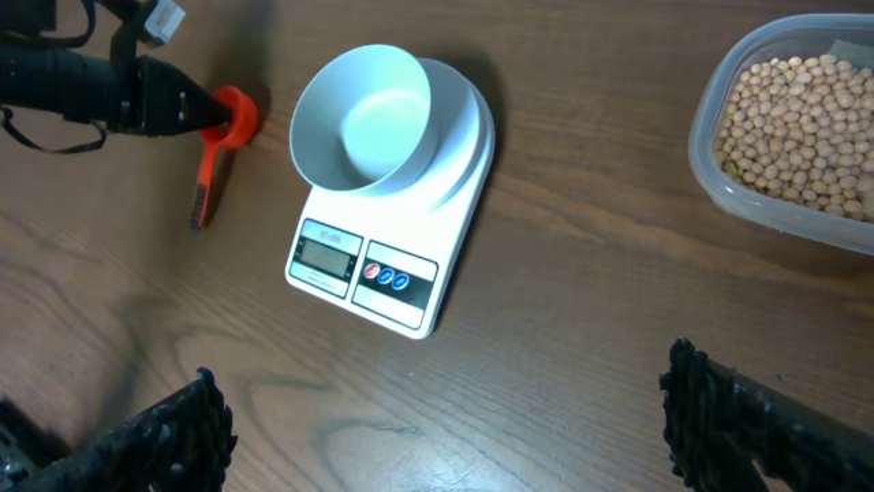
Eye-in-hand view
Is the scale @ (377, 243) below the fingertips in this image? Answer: no
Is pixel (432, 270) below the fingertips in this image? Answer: no
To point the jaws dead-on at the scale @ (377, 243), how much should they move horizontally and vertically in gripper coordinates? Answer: 4.7 centimeters to the left, then 8.1 centimeters down
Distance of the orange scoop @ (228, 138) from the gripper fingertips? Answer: around 44.9 centimeters
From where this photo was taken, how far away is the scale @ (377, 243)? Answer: around 36.6 centimeters
